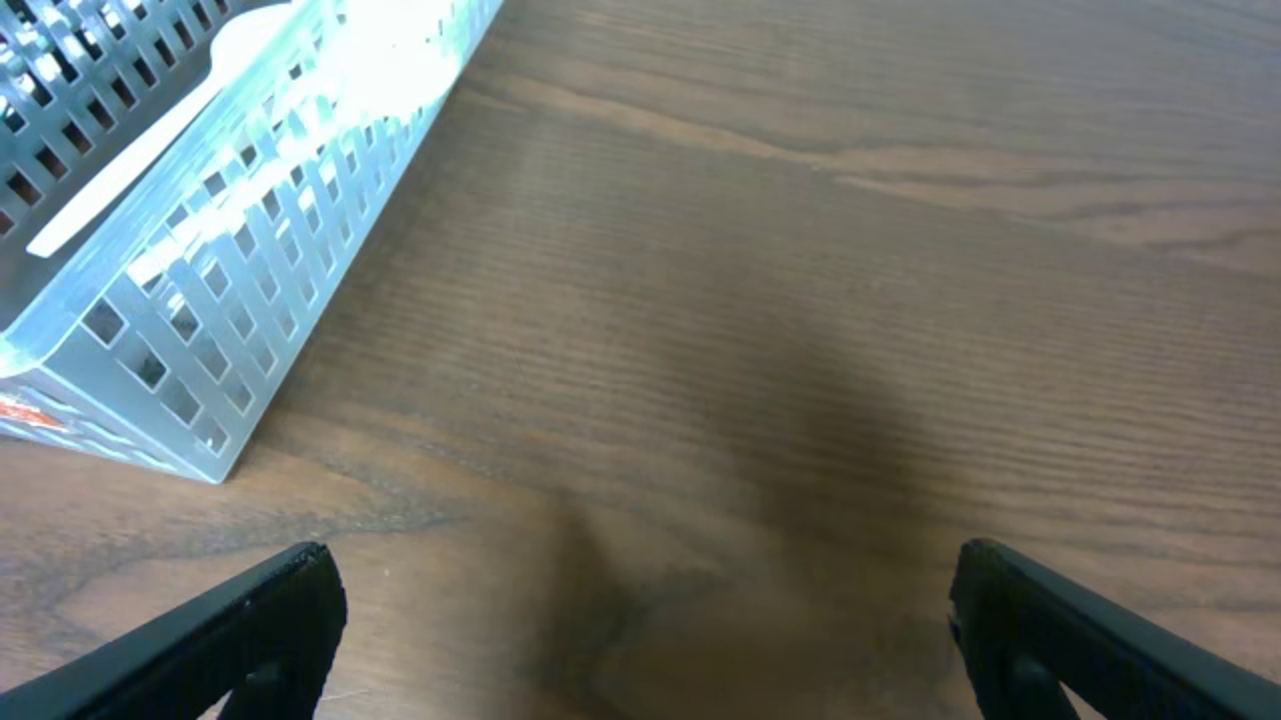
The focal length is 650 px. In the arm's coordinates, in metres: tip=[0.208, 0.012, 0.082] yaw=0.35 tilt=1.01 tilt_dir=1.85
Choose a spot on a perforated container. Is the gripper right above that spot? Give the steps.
Perforated container: pixel (157, 323)
Spot straight below the gripper: (598, 681)
Offset right in the image: about -0.107 m
Offset up in the image: about 0.063 m
Image right, in the arm's axes = (cos(yaw), sin(yaw)) = (cos(0.35), sin(0.35)) = (0.939, 0.343)
Image up, in the arm's axes = (-sin(yaw), cos(yaw)) = (-0.343, 0.939)
Move = offset right * image right + offset up * image up = -0.107 * (0.939, 0.343) + 0.063 * (-0.343, 0.939) = (-0.122, 0.022) m
Goal = tip + move = (0.208, 0.012) + (-0.122, 0.022) = (0.086, 0.034) m
Length of the move = sqrt((-0.122)^2 + 0.022^2) = 0.124 m
Lined up (within 0.02 m)? 0.124 >= 0.02, so no
